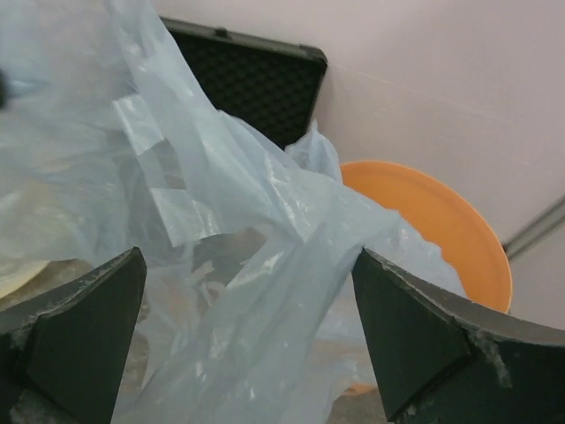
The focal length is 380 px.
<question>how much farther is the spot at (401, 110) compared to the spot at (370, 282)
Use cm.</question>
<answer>51.8 cm</answer>
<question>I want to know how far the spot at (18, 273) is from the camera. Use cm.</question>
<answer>52.6 cm</answer>
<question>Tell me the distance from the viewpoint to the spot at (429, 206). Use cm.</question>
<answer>49.3 cm</answer>
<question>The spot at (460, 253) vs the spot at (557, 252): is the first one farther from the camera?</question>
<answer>No</answer>
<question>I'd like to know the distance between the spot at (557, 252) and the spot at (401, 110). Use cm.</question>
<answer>36.6 cm</answer>
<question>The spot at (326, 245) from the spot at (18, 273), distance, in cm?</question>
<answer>55.6 cm</answer>
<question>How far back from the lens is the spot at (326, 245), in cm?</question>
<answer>15.2 cm</answer>
